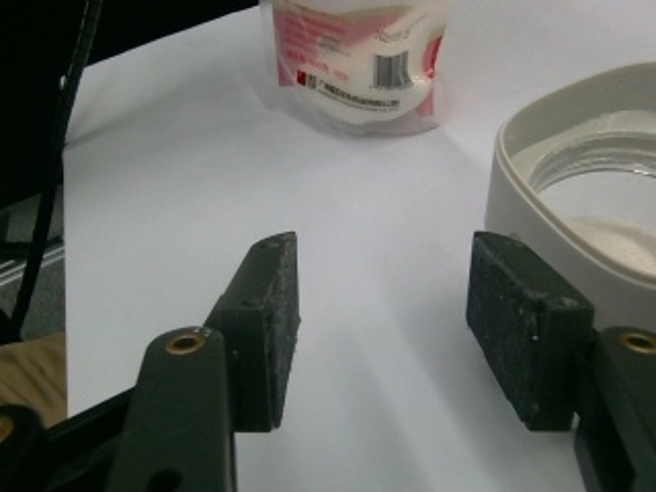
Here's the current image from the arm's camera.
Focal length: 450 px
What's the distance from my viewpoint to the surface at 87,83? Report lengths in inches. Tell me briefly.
The surface at 87,83 sits about 17.2 inches away.
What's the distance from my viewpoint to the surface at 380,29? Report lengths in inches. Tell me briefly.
The surface at 380,29 sits about 9.8 inches away.
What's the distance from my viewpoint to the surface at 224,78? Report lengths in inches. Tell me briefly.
The surface at 224,78 sits about 15.3 inches away.
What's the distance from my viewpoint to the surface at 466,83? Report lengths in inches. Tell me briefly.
The surface at 466,83 sits about 12.4 inches away.
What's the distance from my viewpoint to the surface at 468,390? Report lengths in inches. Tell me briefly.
The surface at 468,390 sits about 7.2 inches away.
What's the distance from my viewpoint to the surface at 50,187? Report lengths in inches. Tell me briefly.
The surface at 50,187 sits about 14.6 inches away.
